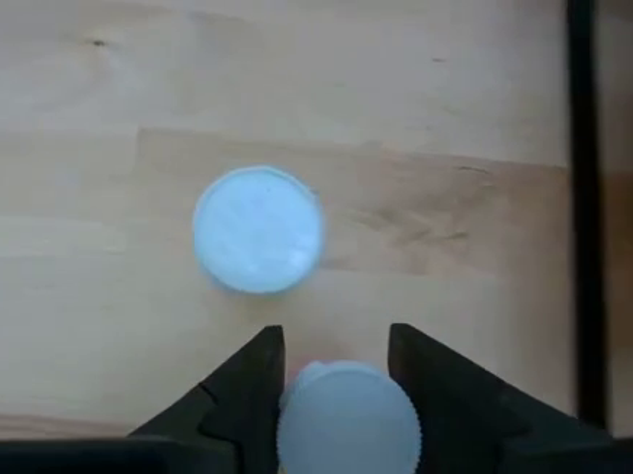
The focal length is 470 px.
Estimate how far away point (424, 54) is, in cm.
17.1
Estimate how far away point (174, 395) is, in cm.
14.9
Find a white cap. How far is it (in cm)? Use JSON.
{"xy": [350, 422], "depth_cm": 8.0}
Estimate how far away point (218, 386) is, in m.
0.074
